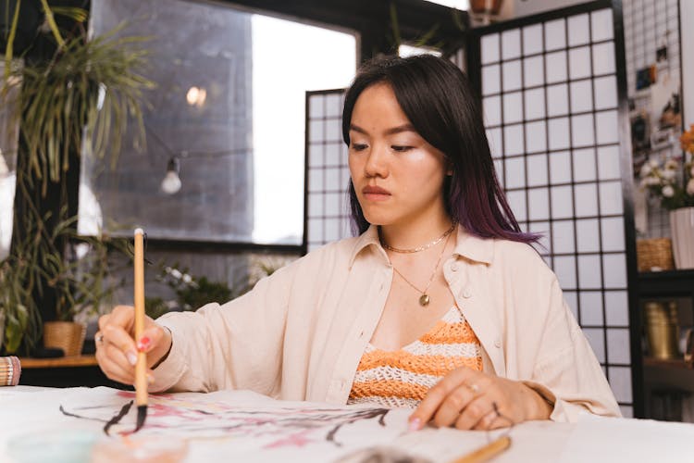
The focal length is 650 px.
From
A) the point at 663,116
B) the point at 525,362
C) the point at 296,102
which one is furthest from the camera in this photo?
the point at 296,102

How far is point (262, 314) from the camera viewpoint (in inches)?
53.8

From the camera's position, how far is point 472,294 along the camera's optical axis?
1278 millimetres

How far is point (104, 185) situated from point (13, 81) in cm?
79

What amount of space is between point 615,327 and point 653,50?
66.3 inches

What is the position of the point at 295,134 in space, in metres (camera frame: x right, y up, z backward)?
(-0.35, 0.65, -4.38)

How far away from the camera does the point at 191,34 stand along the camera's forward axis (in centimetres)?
406

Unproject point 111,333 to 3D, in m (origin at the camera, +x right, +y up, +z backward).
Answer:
(-0.33, -0.14, -0.90)

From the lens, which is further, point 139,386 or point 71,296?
point 71,296

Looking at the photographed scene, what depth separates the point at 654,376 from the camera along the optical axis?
3586mm

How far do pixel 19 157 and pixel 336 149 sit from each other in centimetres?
180

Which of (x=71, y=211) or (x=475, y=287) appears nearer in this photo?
(x=475, y=287)

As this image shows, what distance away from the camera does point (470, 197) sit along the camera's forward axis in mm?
1397

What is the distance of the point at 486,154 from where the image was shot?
4.61ft

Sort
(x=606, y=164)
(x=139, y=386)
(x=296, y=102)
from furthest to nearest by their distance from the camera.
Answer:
1. (x=296, y=102)
2. (x=606, y=164)
3. (x=139, y=386)

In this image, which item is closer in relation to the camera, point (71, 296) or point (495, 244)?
point (495, 244)

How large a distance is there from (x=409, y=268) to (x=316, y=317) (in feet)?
0.74

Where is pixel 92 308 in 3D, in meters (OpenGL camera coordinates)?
(-1.23, -0.37, -3.13)

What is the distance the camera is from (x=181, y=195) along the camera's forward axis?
156 inches

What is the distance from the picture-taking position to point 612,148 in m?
2.93

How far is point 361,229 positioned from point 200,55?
9.55 feet

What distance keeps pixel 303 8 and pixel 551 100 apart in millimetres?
1973

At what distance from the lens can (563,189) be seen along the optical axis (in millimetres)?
3078
